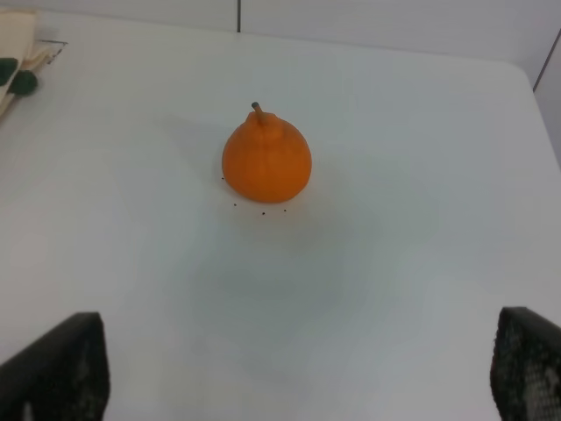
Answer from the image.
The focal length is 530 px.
[request] I'd like the distance from the camera to pixel (191, 181).
[reply] 52.5 centimetres
[request] How long would a straight line from pixel (401, 261) to pixel (394, 165) be?
[reply] 12.6 centimetres
[request] From the camera's point of view, is pixel (303, 103) more than 100 centimetres away?
[reply] Nope
[request] Could you estimate how far pixel (244, 201) is from the camera?
[reply] 51.2 centimetres
[request] Tell me the distance from the viewpoint to pixel (337, 117).
[reply] 60.6 centimetres
[request] Find the distance between pixel (401, 261) and the camera.
[reply] 47.7 centimetres
[request] How far away from the viewer does pixel (543, 68) sit?
[reply] 70.3 centimetres
